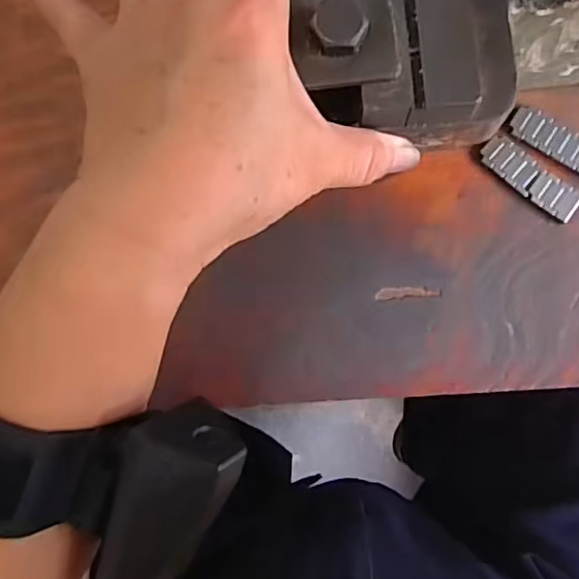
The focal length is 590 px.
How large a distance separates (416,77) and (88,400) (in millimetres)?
152

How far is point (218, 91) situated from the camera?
0.173m

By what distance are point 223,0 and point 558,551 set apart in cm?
41.8

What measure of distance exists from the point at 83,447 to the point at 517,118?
252 millimetres

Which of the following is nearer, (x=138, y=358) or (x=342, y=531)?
(x=138, y=358)

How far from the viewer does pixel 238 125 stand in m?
0.175

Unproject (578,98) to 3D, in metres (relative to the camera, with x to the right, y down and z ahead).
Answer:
(0.148, -0.098, 0.297)

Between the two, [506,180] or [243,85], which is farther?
[506,180]

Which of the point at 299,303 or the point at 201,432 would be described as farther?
the point at 299,303

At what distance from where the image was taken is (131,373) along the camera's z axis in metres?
0.188

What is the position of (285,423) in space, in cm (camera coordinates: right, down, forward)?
(-0.6, 22.8, 100.5)

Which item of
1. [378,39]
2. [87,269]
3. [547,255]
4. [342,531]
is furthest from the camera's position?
[342,531]

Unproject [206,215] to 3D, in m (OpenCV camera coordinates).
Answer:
(-0.024, -0.022, 0.174)

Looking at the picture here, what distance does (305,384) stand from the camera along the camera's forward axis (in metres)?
0.287

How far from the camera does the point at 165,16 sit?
0.593ft

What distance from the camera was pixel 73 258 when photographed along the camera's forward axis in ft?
0.561

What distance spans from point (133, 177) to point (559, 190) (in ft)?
0.709

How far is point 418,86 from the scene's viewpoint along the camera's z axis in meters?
0.204

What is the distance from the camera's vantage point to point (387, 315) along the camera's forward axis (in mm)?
291

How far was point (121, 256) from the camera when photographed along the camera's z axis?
0.171 metres

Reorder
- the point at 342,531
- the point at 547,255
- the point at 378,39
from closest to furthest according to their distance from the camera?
1. the point at 378,39
2. the point at 547,255
3. the point at 342,531

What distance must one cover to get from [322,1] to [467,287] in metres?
0.152

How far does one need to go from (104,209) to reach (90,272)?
0.73 inches
